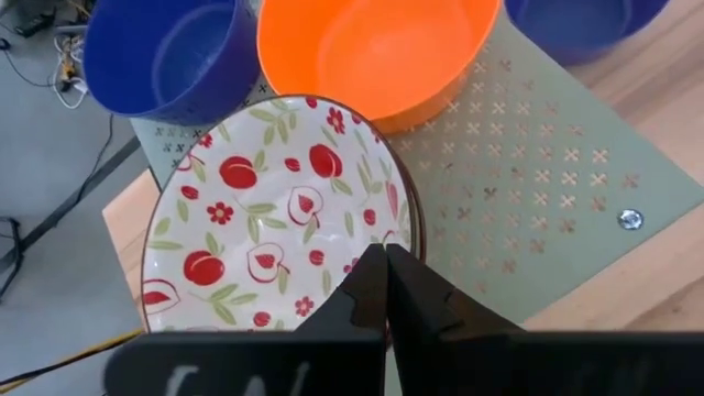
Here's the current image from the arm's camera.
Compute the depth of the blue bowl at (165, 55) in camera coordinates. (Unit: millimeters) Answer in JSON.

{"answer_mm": 266}

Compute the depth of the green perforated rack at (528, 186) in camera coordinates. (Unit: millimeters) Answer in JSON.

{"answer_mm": 177}

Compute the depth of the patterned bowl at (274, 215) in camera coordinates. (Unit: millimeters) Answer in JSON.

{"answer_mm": 181}

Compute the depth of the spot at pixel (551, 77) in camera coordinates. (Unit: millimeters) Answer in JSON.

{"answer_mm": 180}

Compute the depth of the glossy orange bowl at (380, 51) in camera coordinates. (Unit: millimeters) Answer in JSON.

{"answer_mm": 213}

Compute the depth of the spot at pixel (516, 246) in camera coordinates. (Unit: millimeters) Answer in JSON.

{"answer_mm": 174}

